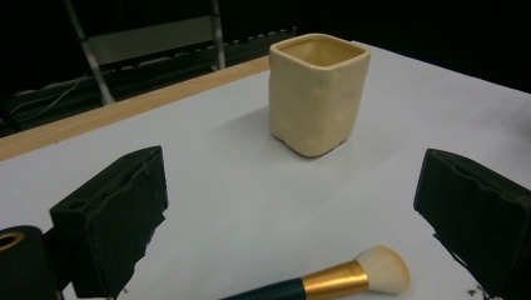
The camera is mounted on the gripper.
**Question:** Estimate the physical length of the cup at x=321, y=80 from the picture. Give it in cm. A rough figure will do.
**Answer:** The length of the cup at x=321, y=80 is about 14 cm.

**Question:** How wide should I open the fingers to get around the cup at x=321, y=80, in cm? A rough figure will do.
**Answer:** A gripper closing on the cup at x=321, y=80 needs an opening of about 10 cm.

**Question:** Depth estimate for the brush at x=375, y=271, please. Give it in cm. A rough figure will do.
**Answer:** From where the picture was taken, the brush at x=375, y=271 is about 19 cm away.

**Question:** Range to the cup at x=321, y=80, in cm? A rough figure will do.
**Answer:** From the viewpoint of this photo, the cup at x=321, y=80 is 24 cm away.

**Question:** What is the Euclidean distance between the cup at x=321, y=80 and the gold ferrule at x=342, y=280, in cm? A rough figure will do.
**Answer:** The direct distance between the cup at x=321, y=80 and the gold ferrule at x=342, y=280 works out to 16 cm.

